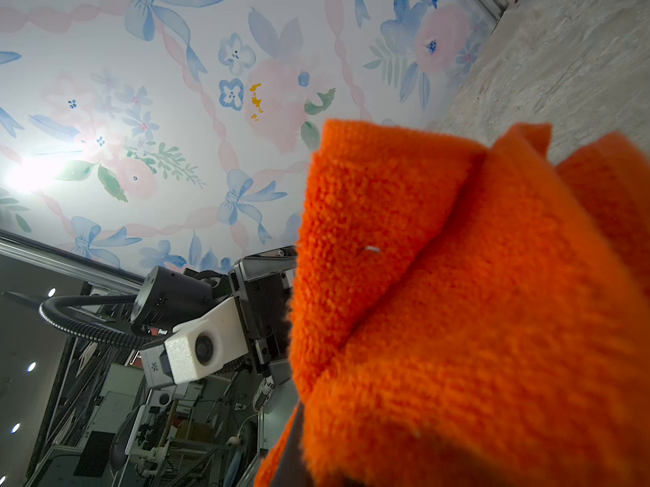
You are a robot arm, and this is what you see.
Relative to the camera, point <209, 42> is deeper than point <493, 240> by 52.5 cm.
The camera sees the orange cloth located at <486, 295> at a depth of 5.7 cm.
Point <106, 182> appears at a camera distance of 65.8 cm.
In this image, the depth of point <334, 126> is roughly 6.6 cm.
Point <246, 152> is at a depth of 68.1 cm.
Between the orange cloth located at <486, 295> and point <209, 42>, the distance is 72.2 cm.
